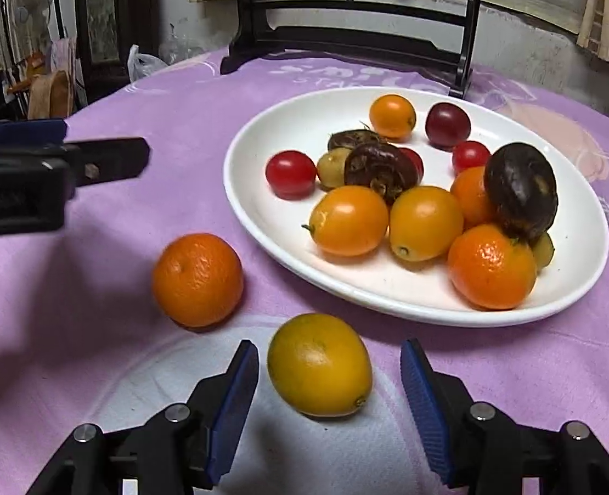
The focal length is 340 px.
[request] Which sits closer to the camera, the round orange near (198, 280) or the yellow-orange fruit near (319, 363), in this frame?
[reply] It's the yellow-orange fruit.
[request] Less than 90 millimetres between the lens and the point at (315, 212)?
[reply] no
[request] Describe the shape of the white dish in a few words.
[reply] A shallow oval
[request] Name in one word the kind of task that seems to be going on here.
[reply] Sorting
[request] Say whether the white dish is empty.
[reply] No, it holds fruit.
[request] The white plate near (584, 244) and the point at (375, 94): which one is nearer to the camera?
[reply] Pretty sure it's the white plate near (584, 244).
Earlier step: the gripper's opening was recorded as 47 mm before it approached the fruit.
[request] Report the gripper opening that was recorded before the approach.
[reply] The recorded gripper opening was 47 mm.
